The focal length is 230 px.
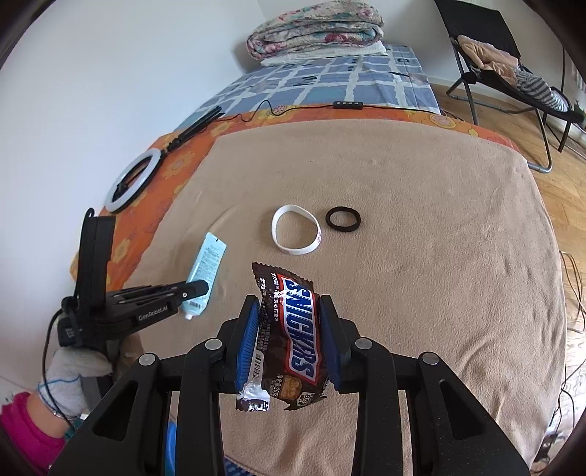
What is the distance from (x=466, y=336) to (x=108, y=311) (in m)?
0.319

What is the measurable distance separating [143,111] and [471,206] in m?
1.037

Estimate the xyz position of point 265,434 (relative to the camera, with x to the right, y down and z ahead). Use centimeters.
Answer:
(-2.2, 18.6, 16.1)

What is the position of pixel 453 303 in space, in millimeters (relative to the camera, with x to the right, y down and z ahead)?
(166, 61, 175)

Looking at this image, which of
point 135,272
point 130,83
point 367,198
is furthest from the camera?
point 130,83

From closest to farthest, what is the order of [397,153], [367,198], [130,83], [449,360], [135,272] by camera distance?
[449,360]
[367,198]
[397,153]
[135,272]
[130,83]

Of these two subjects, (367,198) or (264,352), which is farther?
(367,198)

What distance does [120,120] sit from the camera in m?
0.570

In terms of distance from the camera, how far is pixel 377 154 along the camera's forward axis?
0.307 meters

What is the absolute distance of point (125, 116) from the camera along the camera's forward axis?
1.902 feet

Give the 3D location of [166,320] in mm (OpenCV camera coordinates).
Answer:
(-163, 104, 258)

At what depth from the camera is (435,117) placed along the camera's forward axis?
1.161 ft

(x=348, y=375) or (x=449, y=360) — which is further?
(x=449, y=360)

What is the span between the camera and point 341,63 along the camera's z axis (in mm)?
735

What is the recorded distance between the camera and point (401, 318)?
0.612 feet

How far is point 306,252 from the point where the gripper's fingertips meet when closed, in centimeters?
12.8

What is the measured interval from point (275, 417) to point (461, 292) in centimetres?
22.4

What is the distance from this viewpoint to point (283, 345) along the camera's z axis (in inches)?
3.95

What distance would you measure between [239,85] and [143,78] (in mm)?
487

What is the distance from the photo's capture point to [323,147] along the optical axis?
346 millimetres

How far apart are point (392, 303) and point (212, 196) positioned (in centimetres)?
31.3

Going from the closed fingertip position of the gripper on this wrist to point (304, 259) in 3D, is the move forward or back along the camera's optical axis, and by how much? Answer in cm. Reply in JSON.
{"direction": "forward", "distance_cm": 12.1}

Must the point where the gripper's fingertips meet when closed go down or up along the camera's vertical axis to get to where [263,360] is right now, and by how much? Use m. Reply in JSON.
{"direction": "down", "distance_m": 0.023}

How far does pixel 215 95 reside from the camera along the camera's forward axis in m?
0.942

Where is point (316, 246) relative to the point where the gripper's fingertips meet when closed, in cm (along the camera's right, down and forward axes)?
(3.1, -3.2, 12.4)

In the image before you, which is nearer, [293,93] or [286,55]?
[293,93]

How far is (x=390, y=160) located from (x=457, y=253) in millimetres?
167
